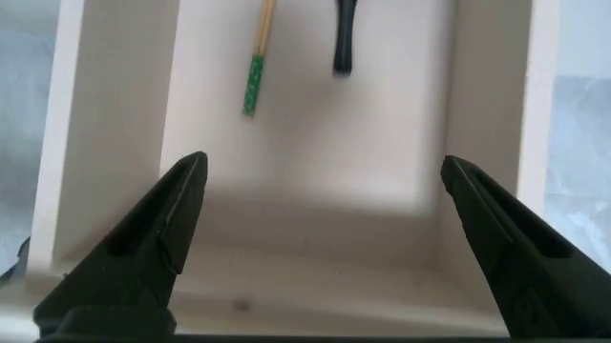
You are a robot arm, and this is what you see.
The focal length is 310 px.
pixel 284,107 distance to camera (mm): 368
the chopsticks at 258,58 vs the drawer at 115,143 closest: drawer
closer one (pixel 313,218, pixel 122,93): pixel 122,93
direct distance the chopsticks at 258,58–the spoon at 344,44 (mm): 102
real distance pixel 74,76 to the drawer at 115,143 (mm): 72
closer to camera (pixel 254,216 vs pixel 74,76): pixel 74,76
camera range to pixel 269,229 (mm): 372
